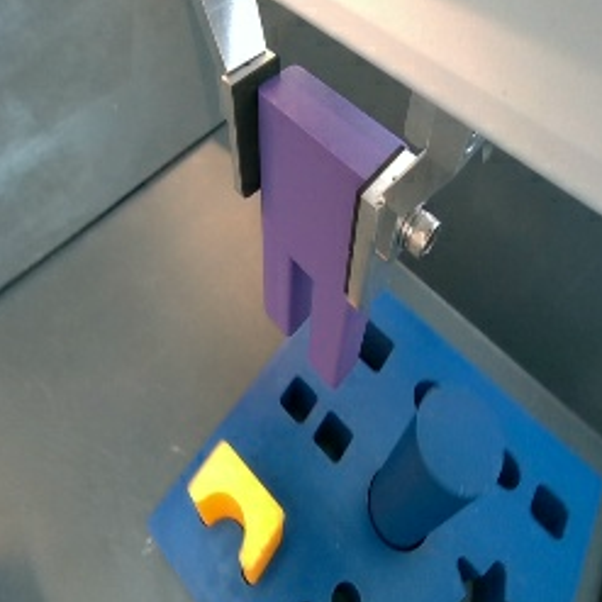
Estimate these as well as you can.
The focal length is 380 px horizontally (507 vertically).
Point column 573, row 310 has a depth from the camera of 32.3 centimetres.
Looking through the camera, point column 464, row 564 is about 25.2 centimetres away.
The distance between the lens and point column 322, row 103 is 13.0 centimetres.
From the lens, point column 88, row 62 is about 40.4 centimetres away.
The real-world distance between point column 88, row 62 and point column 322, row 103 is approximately 39.1 centimetres.
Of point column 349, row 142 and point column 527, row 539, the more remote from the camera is point column 527, row 539.
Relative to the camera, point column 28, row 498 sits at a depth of 28.9 centimetres.
